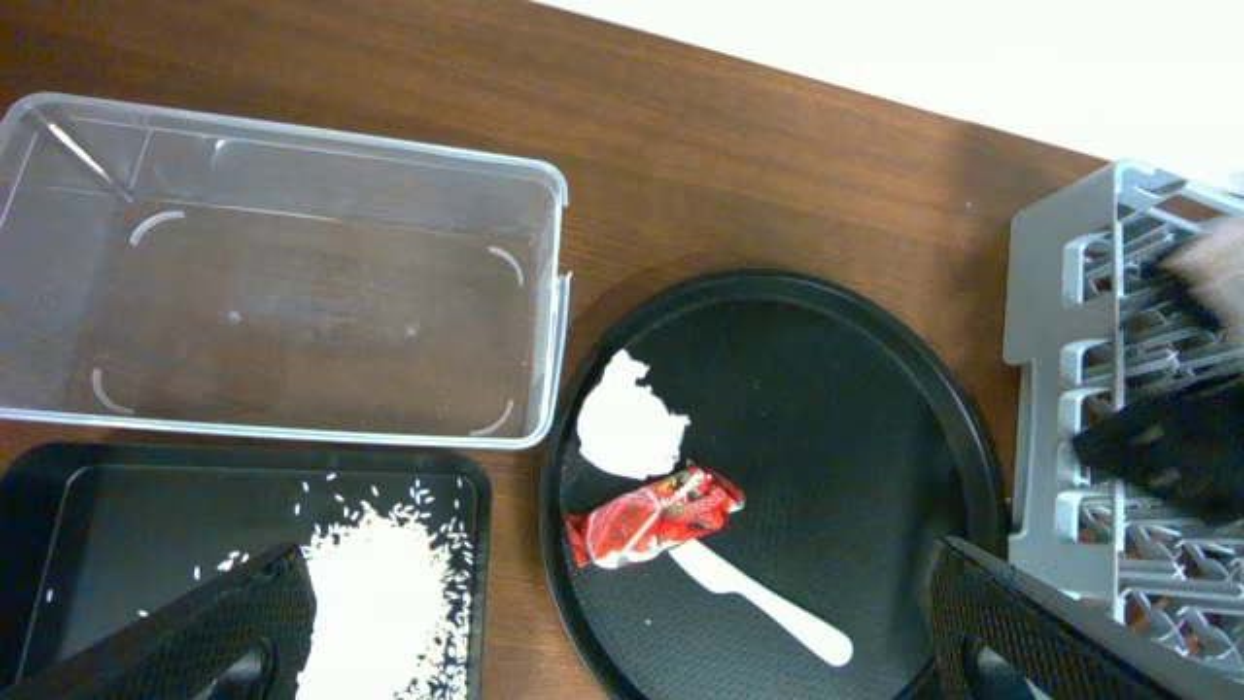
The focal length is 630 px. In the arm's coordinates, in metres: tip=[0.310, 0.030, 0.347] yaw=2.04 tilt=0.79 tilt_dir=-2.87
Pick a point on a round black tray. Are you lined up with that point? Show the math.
Round black tray: at (836, 424)
Going straight down, the gripper lands at: (522, 557)
Offset right in the image ≈ 0.244 m
Offset up in the image ≈ 0.104 m
Image right, in the arm's axes = (cos(yaw), sin(yaw)) = (cos(2.04), sin(2.04)) = (-0.452, 0.892)
Image up, in the arm's axes = (-sin(yaw), cos(yaw)) = (-0.892, -0.452)
Move = offset right × image right + offset up × image up = 0.244 × (-0.452, 0.892) + 0.104 × (-0.892, -0.452) = (-0.203, 0.171) m
New position = tip + move = (0.310, 0.030) + (-0.203, 0.171) = (0.107, 0.201) m
Length of the move = √((-0.203)² + 0.171²) = 0.265 m
Lined up (within 0.02 m)? 0.265 ≥ 0.02, so no
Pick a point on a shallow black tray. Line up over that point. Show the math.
Shallow black tray: at (119, 514)
Going straight down, the gripper lands at: (522, 557)
Offset right in the image ≈ -0.250 m
Offset up in the image ≈ 0.022 m
Image right, in the arm's axes = (cos(yaw), sin(yaw)) = (cos(2.04), sin(2.04)) = (-0.452, 0.892)
Image up, in the arm's axes = (-sin(yaw), cos(yaw)) = (-0.892, -0.452)
Move = offset right × image right + offset up × image up = -0.250 × (-0.452, 0.892) + 0.022 × (-0.892, -0.452) = (0.093, -0.233) m
New position = tip + move = (0.310, 0.030) + (0.093, -0.233) = (0.403, -0.203) m
Length of the move = √(0.093² + (-0.233)²) = 0.251 m
Lined up to begin with (within 0.02 m)? 0.251 ≥ 0.02, so no
